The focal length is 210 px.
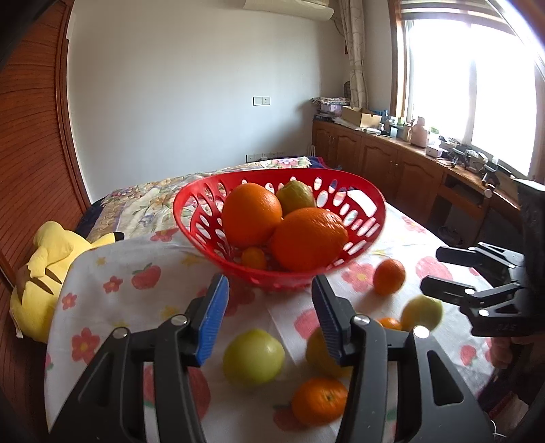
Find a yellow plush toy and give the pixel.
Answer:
(44, 269)

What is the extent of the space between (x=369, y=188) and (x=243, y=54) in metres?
1.99

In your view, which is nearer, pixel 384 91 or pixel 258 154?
pixel 384 91

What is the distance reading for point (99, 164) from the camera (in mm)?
1480

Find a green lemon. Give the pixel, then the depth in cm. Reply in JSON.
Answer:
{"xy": [294, 196], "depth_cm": 28.0}

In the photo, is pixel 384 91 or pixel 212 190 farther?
pixel 384 91

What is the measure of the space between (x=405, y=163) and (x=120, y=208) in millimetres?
1751

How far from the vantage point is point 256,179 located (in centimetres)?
33.3

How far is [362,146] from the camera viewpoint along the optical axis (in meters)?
1.52

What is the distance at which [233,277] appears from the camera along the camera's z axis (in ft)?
0.86

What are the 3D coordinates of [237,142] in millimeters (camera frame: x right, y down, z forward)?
(-324, -827, 1947)

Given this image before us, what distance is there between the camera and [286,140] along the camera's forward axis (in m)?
2.11

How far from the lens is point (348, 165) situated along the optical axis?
5.732 feet

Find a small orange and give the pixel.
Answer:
(253, 258)

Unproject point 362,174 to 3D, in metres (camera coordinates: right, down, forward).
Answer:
(0.778, -0.431, 1.618)

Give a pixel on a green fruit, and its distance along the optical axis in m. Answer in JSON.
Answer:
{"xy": [253, 355], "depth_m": 0.135}

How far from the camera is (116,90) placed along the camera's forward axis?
3.890 feet

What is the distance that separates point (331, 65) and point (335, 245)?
7.953 ft

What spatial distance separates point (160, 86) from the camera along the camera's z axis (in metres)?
1.36

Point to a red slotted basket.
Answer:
(369, 208)

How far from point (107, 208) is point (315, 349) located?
120.2cm

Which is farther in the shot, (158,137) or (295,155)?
(295,155)
